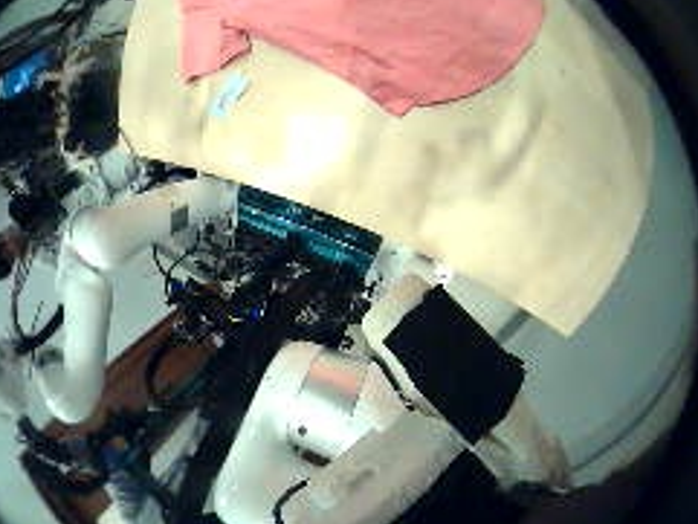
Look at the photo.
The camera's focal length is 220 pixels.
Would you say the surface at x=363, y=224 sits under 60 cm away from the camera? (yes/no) yes
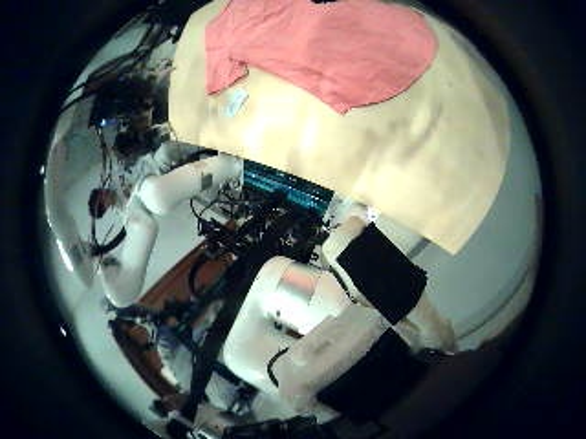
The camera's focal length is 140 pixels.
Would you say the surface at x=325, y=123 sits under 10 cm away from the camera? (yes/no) no
